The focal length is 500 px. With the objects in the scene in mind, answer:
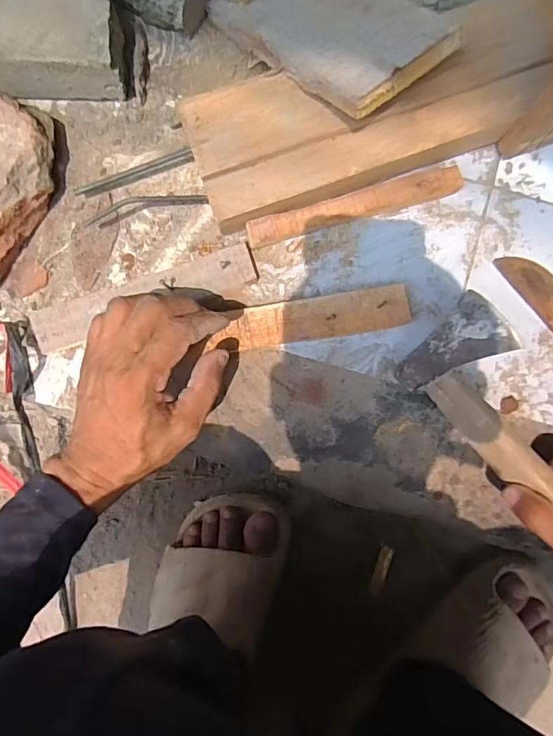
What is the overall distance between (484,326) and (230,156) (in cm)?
24.6

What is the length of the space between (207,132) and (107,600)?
1.627 ft

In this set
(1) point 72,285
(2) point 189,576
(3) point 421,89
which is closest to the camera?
(3) point 421,89

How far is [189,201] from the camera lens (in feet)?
1.469

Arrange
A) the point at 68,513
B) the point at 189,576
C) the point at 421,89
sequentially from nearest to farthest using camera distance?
the point at 68,513, the point at 421,89, the point at 189,576

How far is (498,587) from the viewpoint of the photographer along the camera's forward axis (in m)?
0.546

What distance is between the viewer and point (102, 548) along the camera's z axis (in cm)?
55.9

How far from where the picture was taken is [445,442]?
458 millimetres

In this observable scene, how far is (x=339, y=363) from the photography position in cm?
45.2

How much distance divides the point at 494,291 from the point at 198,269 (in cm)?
26.8

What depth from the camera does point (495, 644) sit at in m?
0.512

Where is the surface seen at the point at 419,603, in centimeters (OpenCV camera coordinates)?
(16.4, 27.1, 58.2)

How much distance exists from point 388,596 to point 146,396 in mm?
406

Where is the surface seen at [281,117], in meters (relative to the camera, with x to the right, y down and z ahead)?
(0.004, -0.204, 0.398)

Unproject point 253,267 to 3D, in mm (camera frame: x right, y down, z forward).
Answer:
(-20, -89, 435)

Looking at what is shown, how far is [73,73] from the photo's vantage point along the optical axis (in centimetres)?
39.6

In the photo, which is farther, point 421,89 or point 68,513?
point 421,89

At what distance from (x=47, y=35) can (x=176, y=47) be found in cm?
11.7

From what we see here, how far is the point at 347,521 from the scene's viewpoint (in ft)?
1.870

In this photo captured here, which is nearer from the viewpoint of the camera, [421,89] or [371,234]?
[421,89]

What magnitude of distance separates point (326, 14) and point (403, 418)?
13.44 inches

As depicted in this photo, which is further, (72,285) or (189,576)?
(189,576)

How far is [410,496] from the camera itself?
0.458 m
